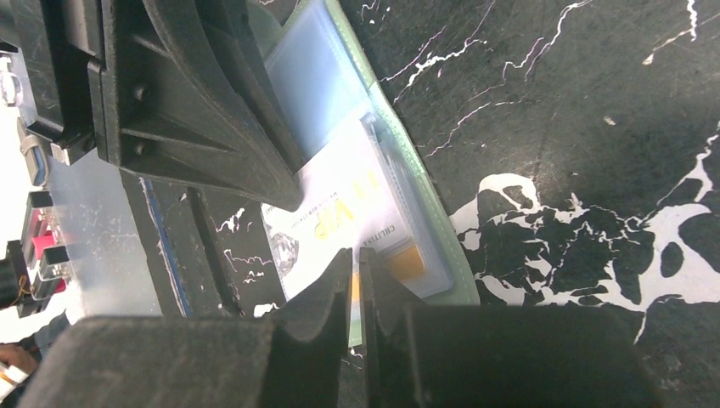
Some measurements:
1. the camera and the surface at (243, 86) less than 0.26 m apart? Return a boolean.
true
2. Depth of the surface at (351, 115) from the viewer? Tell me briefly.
0.161 m or so.
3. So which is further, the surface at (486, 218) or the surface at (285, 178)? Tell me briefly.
Farther: the surface at (285, 178)
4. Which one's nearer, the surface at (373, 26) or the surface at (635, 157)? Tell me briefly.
Closer: the surface at (635, 157)
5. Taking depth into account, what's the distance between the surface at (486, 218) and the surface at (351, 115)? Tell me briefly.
About 0.072 m.
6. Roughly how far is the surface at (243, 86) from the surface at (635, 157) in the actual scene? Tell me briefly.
That's roughly 0.142 m.
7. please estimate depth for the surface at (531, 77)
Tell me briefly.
About 0.120 m from the camera.
